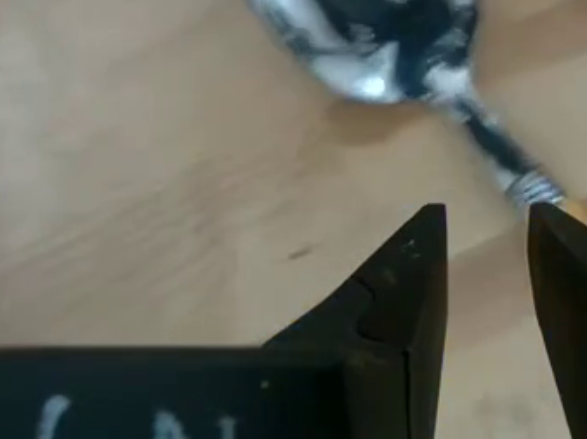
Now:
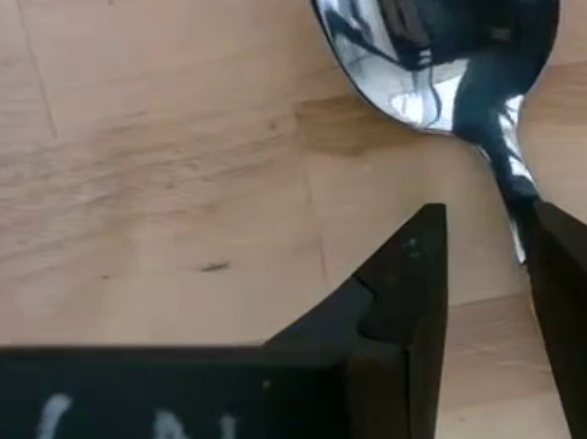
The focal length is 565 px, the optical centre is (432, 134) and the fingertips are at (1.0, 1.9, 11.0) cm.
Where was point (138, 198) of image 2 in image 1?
[228, 215]
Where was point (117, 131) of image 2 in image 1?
[200, 165]
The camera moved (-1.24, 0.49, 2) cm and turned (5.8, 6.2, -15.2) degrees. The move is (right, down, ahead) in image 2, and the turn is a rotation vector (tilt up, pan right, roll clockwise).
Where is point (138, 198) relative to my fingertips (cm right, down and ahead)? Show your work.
Same point in image 1: (228, 215)
Lens distortion: small
Without the rotation = (228, 215) rotated by (-5.8, -6.2, 15.2) degrees = (129, 210)
Disparity in y = 210 − 198 = 12 px
Pixels from centre = 210 − 134 = 76 px
Depth = (focal length × move down − pixels from centre × move ahead) ÷ disparity = (565 × 0.49 − 76 × 2) ÷ 12 = (276.85 − 152) ÷ 12 = 124.85 ÷ 12 = 10.4 cm
Right of the camera = (x − centre x) × depth ÷ focal length = (138 − 432) × 10.4 ÷ 565 = -5.4 cm
Down from the camera = (y − centre y) × depth ÷ focal length = (198 − 134) × 10.4 ÷ 565 = 1.2 cm
From the fingertips = (right, down, depth) − fingertips = (-5.4, 1.2, 10.4) − (1.0, 1.9, 11.0) = (-6.4, -0.7, -0.6) cm
If I closed now, would that point be between the fingertips? no
